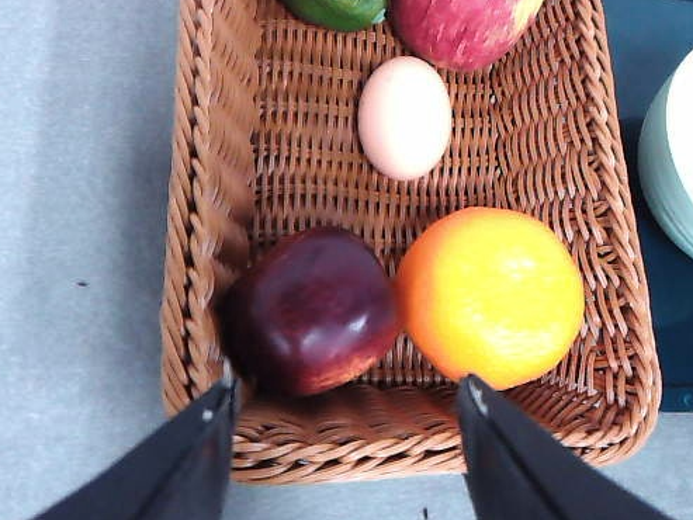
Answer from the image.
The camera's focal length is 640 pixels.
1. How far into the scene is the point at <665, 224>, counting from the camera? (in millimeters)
329 mm
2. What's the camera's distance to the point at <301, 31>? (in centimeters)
32.4 cm
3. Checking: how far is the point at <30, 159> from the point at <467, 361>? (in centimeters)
21.0 cm
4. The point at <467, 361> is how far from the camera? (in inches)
9.9 in
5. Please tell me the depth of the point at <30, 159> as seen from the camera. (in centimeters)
28.7 cm
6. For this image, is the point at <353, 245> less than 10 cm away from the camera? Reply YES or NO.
NO
